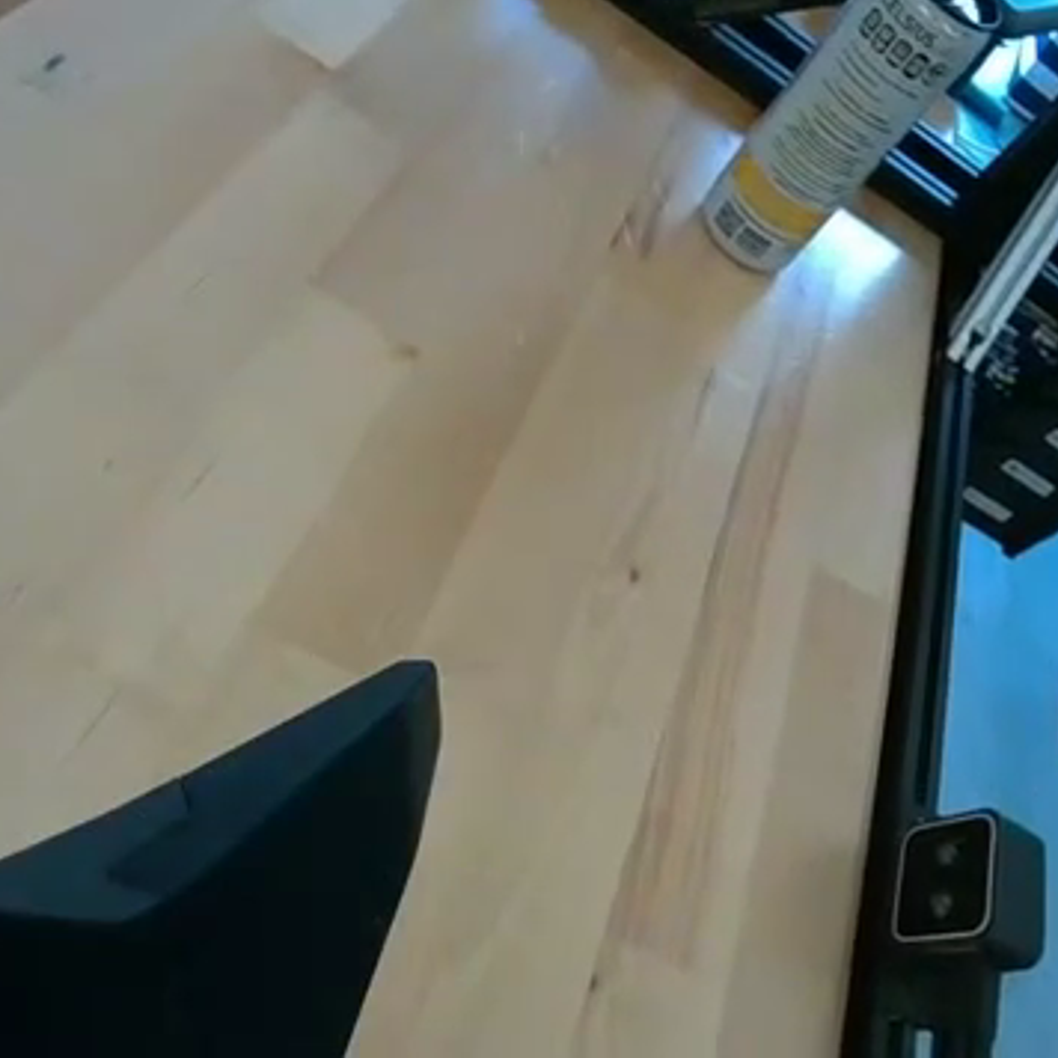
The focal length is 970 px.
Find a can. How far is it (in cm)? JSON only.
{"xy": [913, 37], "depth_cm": 38.9}
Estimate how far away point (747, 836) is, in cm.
34.3
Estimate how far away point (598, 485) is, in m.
0.384
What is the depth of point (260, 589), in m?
0.299
